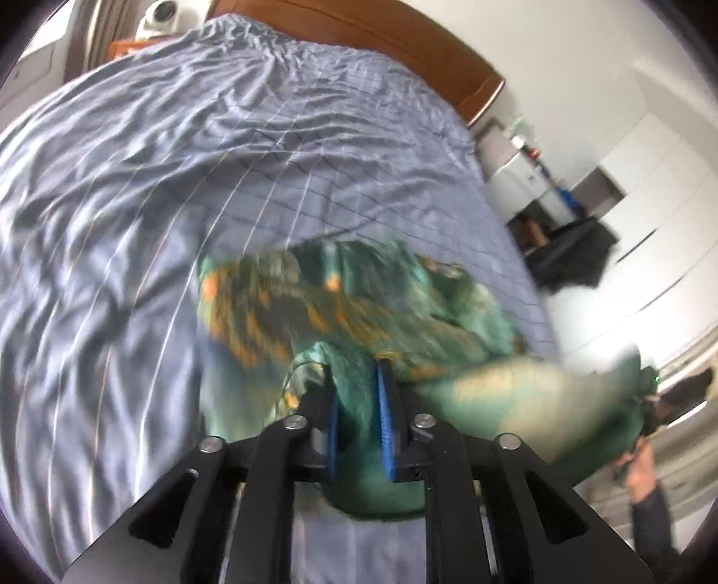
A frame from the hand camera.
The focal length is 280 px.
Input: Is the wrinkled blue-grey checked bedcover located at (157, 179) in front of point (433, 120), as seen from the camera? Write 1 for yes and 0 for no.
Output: 1
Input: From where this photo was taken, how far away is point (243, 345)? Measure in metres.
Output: 0.196 m
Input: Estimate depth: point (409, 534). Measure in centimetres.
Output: 20.3 cm
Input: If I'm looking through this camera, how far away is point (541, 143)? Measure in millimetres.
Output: 1663 mm
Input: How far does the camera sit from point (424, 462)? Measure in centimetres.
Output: 6.5 cm
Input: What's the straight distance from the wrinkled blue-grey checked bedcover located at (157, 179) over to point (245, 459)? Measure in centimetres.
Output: 33.6 cm
